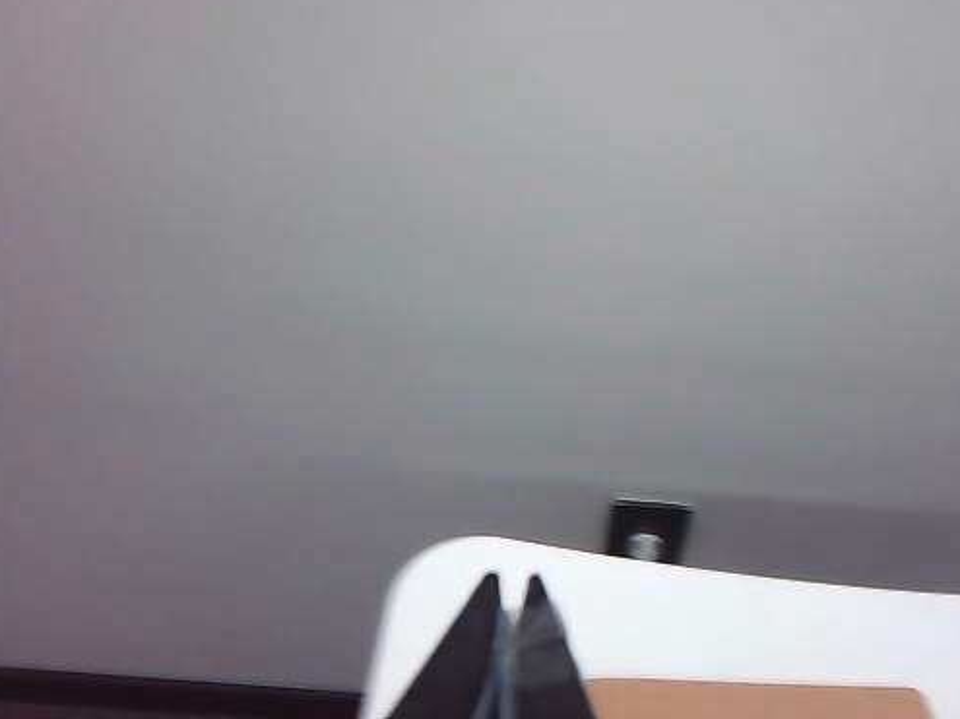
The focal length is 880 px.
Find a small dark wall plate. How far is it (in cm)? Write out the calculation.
Pixel: (648, 530)
Opposite edges: (610, 526), (687, 534)
Apparent size = √((687 - 610)² + (534 - 526)²) = 77 px
Physical size ≈ 8.6 cm
Distance = focal length · physical size / apparent size = 880 · 8.6 / 77 = 98.3 cm
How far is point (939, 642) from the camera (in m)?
0.494
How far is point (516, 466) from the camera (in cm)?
93.0
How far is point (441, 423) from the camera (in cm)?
90.3
